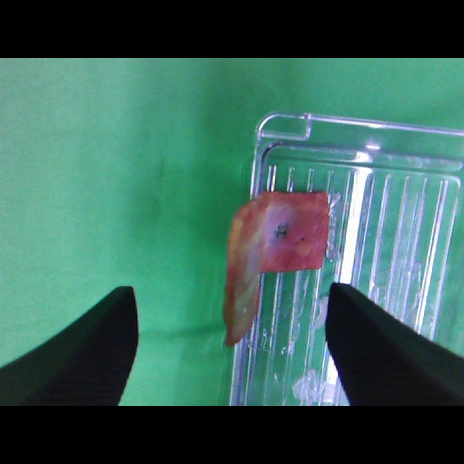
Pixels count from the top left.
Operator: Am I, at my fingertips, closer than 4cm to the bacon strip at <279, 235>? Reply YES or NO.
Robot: NO
